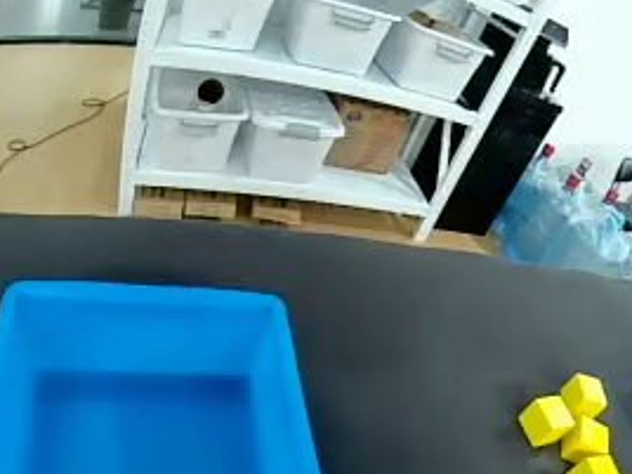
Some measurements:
Q: Give the 3D distance separating the point at (529,88) and the point at (206,10).
[A] 67 centimetres
[B] 119 centimetres
[C] 38 centimetres
A: B
Q: Give the 3D distance separating the point at (557,128) and the point at (550,140).
[A] 7 centimetres
[B] 4 centimetres
[C] 2 centimetres
A: A
Q: Give the 3D distance separating the point at (512,126) and the point at (130,114).
[A] 93 centimetres
[B] 65 centimetres
[C] 133 centimetres
A: C
Q: Of the point at (453,196) and the point at (206,10), which has the smaller depth?
[A] the point at (453,196)
[B] the point at (206,10)
A: B
Q: Can you tell how far the point at (512,126) is from the camera?
[A] 100 centimetres
[B] 175 centimetres
[C] 57 centimetres
A: B
